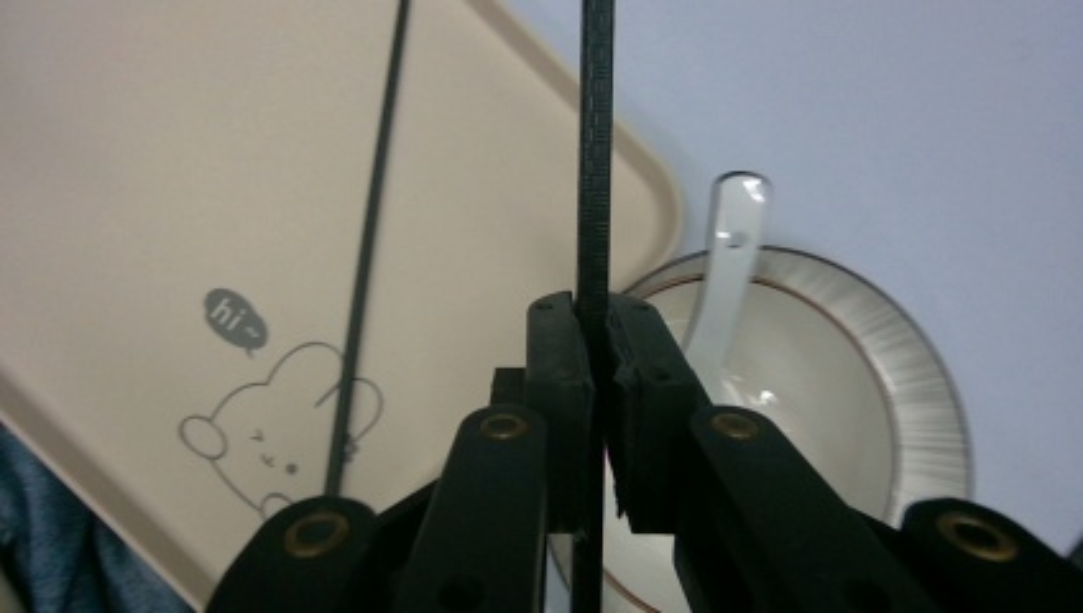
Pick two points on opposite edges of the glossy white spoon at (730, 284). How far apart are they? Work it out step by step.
Real size ≈ 1.5 cm
Opposite edges: (702, 279), (748, 288)
Size in pixels = sqrt((748 - 702)^2 + (288 - 279)^2) = 47 px
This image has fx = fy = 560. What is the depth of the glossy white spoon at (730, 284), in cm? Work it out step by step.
Distance from the camera = focal length * real size / size in pixels = 560 * 1.5 / 47 = 17.9 cm
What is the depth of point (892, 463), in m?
0.182
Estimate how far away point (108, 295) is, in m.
0.234
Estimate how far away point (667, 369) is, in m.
0.078
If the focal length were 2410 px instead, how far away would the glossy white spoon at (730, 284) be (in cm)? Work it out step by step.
Distance from the camera = focal length * real size / size in pixels = 2410 * 1.5 / 47 = 76.9 cm
